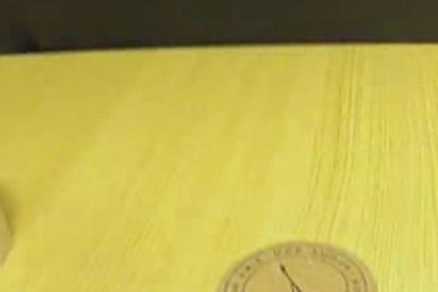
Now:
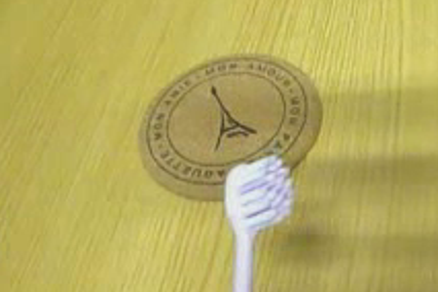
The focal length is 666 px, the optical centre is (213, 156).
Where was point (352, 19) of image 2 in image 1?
[396, 217]
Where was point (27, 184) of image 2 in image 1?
out of view
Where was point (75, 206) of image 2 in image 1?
out of view
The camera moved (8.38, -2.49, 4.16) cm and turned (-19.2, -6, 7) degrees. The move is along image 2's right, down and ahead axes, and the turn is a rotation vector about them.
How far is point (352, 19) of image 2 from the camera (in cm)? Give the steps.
Same point in image 1: (396, 217)
Lens distortion: too large to triangulate
Estimated depth ≈ 36.2 cm
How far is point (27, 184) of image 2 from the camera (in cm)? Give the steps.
Same point in image 1: out of view, so can't triangulate
Estimated depth ≈ 35.2 cm
